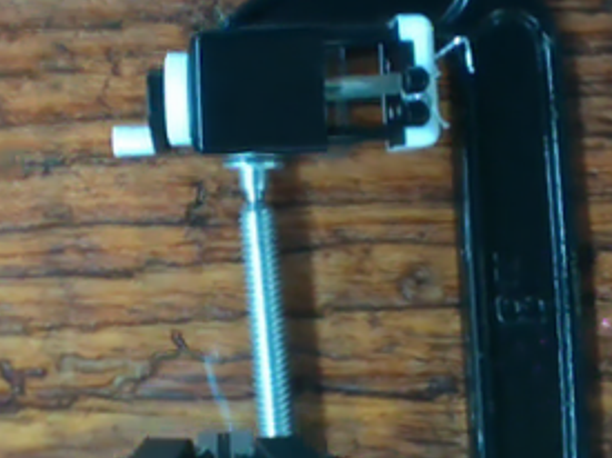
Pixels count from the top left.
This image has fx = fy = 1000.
camera to the pencil sharpener at (294,92) distance pls
Measure in millimeters. No need to be exact. Answer in JSON. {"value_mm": 335}
Estimate the camera's range to the spot at (470,207). Measure in millimeters. No need to be exact. Answer in JSON. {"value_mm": 413}
How far is the spot at (510,98) away from the pencil sharpener at (294,92), in millimeters? No need to be exact. Answer in JSON. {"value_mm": 116}
Say the depth of the spot at (510,98). Measure in millimeters. No need to be exact. Answer in JSON. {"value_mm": 412}
Range to the spot at (423,174), in millimeters? No need to be exact. Answer in JSON. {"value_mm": 421}
How far does the spot at (3,367) lie from the point of view of this shot, in millimeters? No need to be exact. Answer in JSON. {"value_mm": 413}
Tell me how far into the scene the spot at (326,372) sits, measured from the camera. Measure in millimeters. No need to be exact. Answer in JSON. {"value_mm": 422}
